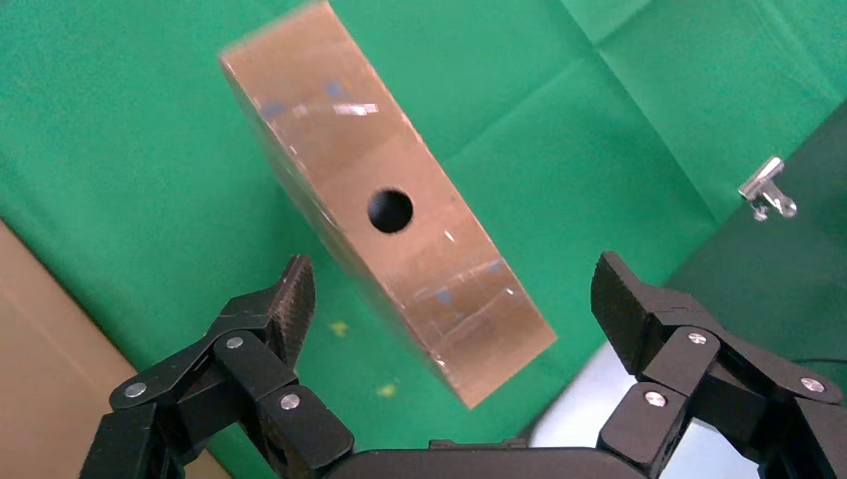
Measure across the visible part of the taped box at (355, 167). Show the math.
Actual span ≈ 17.9 cm
Endpoints: (262, 31), (502, 382)
Span in pixels = sqrt((502 - 262)^2 + (382 - 31)^2) = 425 px
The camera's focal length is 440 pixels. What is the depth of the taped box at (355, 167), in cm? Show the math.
Depth = focal length * actual span / span in pixels = 440 * 17.9 / 425 = 18.5 cm
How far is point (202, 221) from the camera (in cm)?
37.3
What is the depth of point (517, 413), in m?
0.47
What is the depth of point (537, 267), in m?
0.47
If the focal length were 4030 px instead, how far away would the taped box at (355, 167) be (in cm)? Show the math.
Depth = focal length * actual span / span in pixels = 4030 * 17.9 / 425 = 169.7 cm
